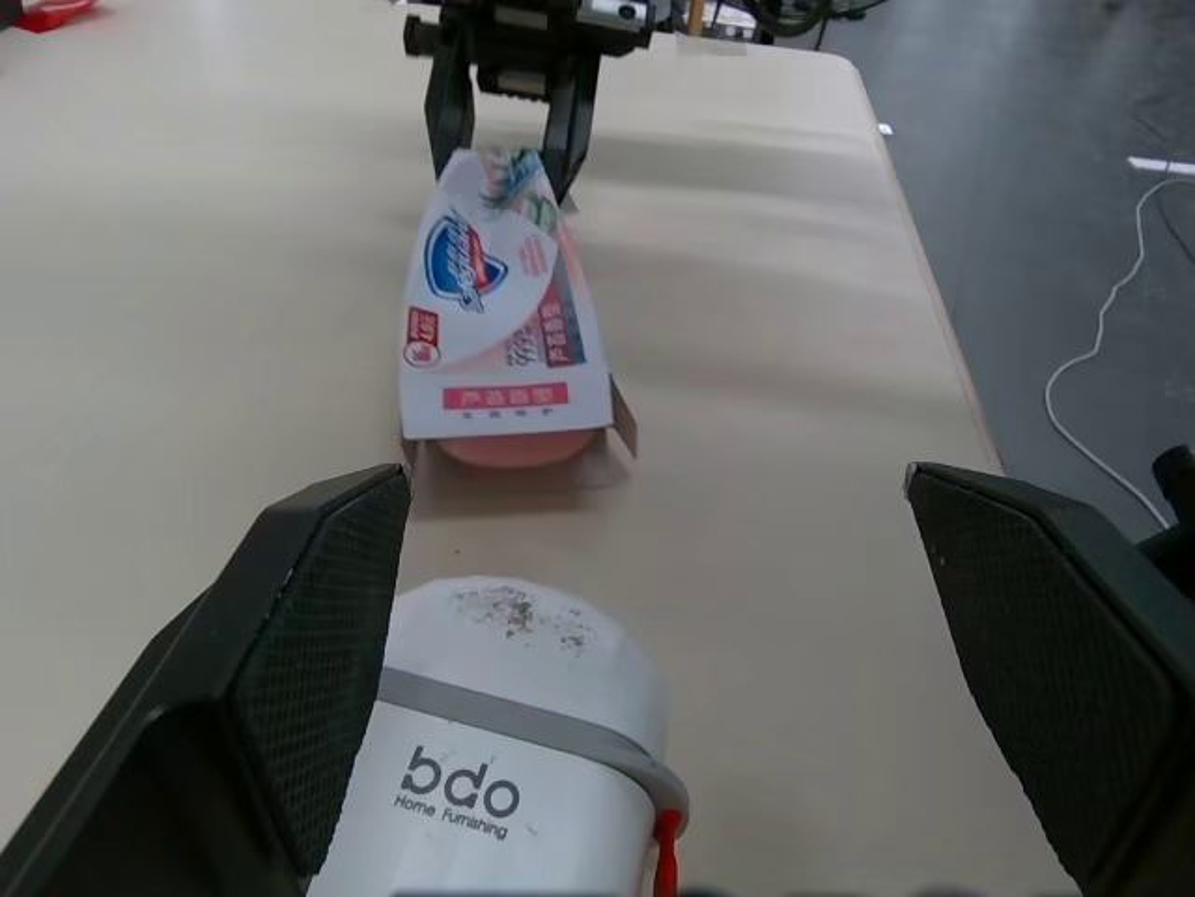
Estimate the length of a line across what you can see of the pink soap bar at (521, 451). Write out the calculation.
Actual size: about 3.9 cm
Edge pixels: (449, 456), (587, 447)
Apparent size = sqrt((587 - 449)^2 + (456 - 447)^2) = 138 px
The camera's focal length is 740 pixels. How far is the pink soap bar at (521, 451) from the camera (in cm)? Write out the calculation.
Depth = focal length * actual size / apparent size = 740 * 3.9 / 138 = 20.9 cm
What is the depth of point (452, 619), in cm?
14.6
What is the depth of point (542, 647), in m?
0.142
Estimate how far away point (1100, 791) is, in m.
0.063
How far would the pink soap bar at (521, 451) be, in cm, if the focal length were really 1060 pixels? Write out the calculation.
Depth = focal length * actual size / apparent size = 1060 * 3.9 / 138 = 30.0 cm
